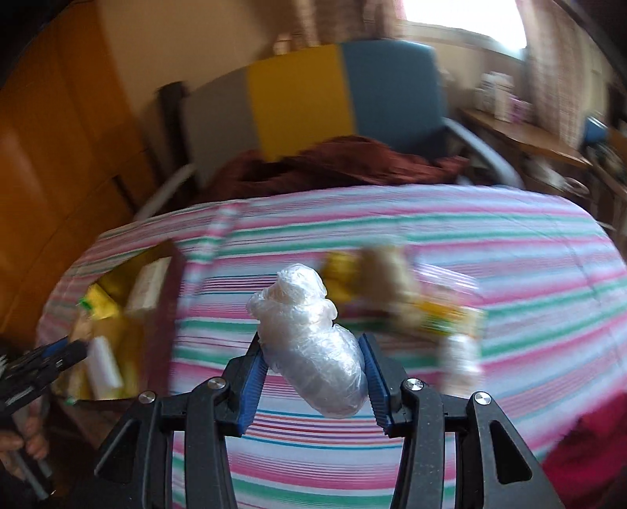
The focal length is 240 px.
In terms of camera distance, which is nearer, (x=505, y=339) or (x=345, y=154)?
(x=505, y=339)

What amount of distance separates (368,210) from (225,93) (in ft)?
2.883

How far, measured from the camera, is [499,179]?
0.439 m

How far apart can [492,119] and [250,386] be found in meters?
1.255

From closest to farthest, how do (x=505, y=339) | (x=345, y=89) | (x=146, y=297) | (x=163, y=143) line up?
(x=505, y=339) → (x=146, y=297) → (x=345, y=89) → (x=163, y=143)

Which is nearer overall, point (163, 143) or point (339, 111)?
point (339, 111)

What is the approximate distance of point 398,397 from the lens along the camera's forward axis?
0.224 ft

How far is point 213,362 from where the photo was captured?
251mm

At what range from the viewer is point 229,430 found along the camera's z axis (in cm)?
6.1

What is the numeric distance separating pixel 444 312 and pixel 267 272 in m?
0.232

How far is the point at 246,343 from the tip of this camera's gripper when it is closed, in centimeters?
16.0

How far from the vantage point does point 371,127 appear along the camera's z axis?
0.760m

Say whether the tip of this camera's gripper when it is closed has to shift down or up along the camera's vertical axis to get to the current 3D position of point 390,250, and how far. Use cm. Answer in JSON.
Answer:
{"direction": "up", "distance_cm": 6.0}

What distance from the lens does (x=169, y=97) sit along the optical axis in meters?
0.810

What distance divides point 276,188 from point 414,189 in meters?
0.309

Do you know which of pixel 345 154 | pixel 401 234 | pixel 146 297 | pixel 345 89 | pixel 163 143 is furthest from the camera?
pixel 163 143

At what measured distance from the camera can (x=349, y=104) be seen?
28.38 inches

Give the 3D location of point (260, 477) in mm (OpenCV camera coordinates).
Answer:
(-47, 184, 158)

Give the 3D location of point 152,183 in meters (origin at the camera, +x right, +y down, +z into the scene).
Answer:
(-1.014, -0.580, 1.206)

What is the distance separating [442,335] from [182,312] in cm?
33.6

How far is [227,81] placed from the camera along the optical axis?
2.369 feet

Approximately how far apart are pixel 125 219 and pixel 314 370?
4.806 feet

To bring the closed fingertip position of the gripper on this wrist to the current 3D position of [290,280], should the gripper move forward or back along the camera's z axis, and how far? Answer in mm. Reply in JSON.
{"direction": "back", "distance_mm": 24}

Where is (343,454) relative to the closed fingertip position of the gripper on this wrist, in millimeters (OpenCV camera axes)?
(26, 120, 37)

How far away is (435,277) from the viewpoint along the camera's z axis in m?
0.219

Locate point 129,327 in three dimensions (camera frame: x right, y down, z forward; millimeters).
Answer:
(-311, 91, 319)
